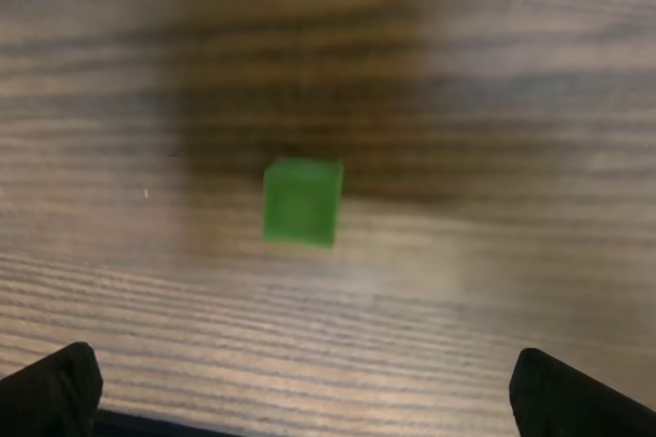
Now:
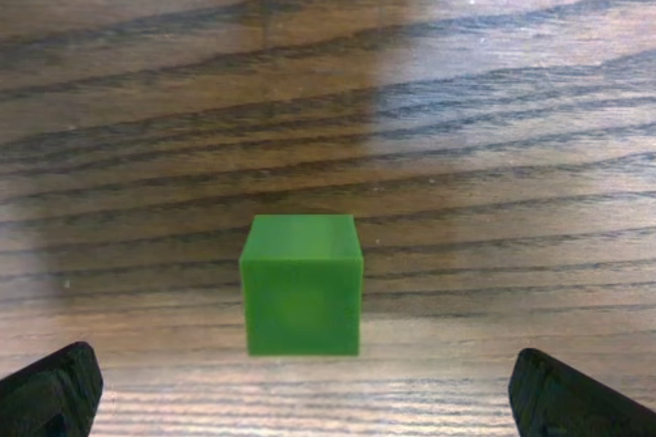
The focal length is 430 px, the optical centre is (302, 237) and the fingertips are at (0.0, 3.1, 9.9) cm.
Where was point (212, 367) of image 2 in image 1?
[237, 268]
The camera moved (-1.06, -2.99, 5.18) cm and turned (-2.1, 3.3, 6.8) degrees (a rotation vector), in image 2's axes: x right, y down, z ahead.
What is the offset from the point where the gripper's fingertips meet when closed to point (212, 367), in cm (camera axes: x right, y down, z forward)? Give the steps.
Match in image 1: (237, 268)
Lens distortion: small
With the camera's turn undone = (237, 268) rotated by (2.1, -3.3, -6.8) degrees = (215, 261)
Shift in y = 261 - 367 = -106 px
Pixels from centre = 261 - 237 = 24 px
Depth = (focal length * move down - pixels from centre * move ahead) / shift = (430 * (-2.99) - 24 * 5.18) / (-106) = (-1285.7 - 124.32) / (-106) = -1410.02 / (-106) = 13.3 cm
Right of the camera = (x - centre x) * depth / focal length = (212 - 302) * 13.3 / 430 = -2.8 cm
Down from the camera = (y - centre y) * depth / focal length = (367 - 237) * 13.3 / 430 = 4.0 cm
Offset = (right, down, depth) - fingertips = (-2.8, 4.0, 13.3) - (0.0, 3.1, 9.9) = (-2.8, 0.9, 3.4) cm
Between the fingers? no
